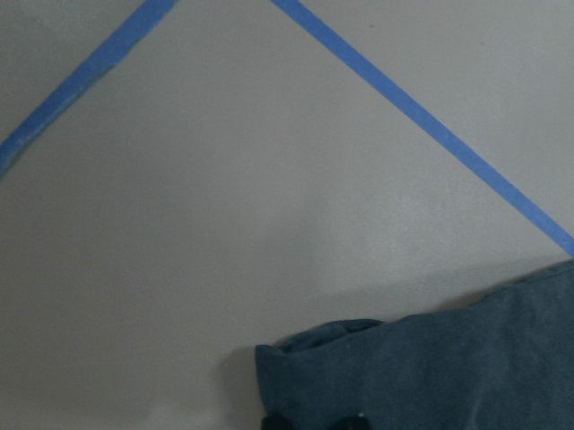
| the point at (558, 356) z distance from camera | 19.8 centimetres |
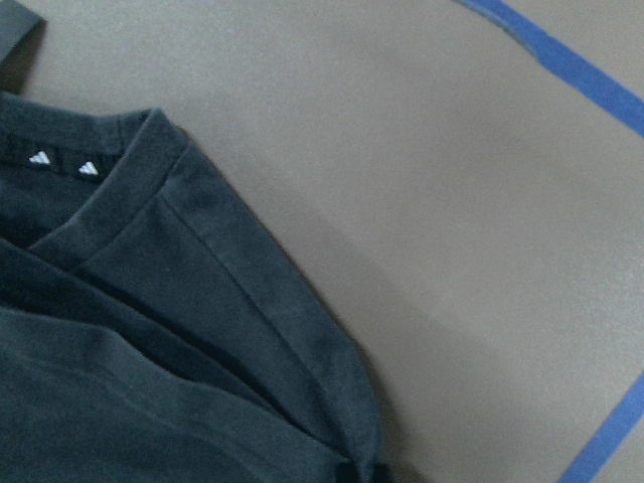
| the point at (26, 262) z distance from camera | 16.2 centimetres |
